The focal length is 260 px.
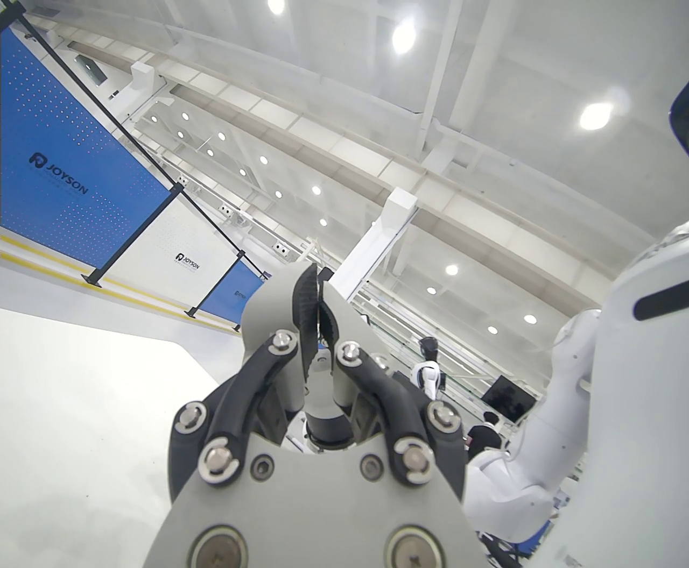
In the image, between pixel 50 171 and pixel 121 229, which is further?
pixel 121 229

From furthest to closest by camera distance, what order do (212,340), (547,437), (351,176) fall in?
(351,176), (212,340), (547,437)

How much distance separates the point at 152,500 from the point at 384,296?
6651mm

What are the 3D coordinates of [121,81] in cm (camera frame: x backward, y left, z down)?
(-608.4, 526.6, -529.9)

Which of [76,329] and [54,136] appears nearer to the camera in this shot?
[76,329]

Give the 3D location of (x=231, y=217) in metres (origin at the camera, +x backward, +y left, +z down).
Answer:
(-6.888, 2.543, -1.877)

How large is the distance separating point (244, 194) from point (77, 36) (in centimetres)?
642.4

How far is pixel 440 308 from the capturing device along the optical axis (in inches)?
250.63

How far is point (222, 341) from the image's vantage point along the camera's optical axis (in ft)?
11.606

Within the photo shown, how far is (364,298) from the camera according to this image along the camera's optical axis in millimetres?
6652

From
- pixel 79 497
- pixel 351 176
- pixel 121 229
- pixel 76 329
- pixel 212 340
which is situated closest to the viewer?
pixel 79 497

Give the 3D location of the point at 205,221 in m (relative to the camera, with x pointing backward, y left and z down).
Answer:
(-2.841, 1.334, -0.729)

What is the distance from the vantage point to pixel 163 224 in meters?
2.441

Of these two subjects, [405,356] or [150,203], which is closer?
[150,203]

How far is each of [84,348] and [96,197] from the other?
2.069 metres

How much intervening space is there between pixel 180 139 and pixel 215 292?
18.731 feet

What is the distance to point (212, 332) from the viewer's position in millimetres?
3528

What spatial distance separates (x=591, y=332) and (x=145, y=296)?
3421mm

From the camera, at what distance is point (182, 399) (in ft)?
1.673

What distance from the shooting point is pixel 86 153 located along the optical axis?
162.5 centimetres

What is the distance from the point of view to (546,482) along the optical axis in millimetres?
325

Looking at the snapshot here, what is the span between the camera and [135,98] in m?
5.813

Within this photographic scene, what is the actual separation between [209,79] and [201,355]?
616.0 cm
